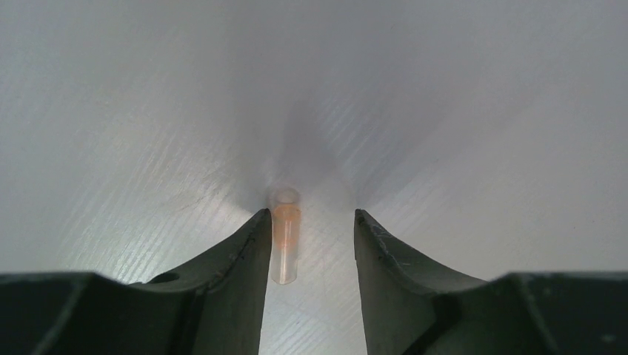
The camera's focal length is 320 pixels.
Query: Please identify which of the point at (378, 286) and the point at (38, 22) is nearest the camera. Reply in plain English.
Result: Between the point at (378, 286) and the point at (38, 22), the one closer to the camera is the point at (378, 286).
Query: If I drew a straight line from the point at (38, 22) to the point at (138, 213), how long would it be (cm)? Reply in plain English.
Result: The estimated distance from the point at (138, 213) to the point at (38, 22) is 8.0 centimeters.
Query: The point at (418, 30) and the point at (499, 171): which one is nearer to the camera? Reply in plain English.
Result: Weighing the point at (418, 30) against the point at (499, 171) for camera distance, the nearer is the point at (418, 30).
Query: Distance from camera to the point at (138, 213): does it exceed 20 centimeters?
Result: Nope.
